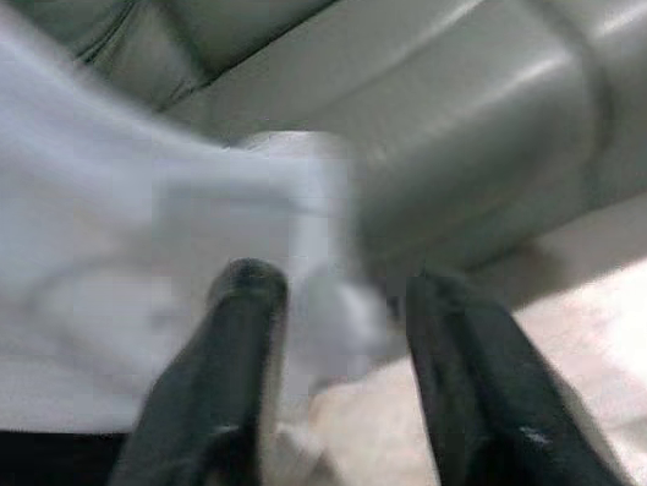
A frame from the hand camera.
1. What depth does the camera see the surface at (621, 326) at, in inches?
31.4 in.
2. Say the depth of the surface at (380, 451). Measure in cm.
86.5 cm.
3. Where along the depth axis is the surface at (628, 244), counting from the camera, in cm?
85.9 cm.
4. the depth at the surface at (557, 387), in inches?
2.5 in.
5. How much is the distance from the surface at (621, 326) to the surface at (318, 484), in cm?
58.0 cm.
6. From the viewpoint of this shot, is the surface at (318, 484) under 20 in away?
No.
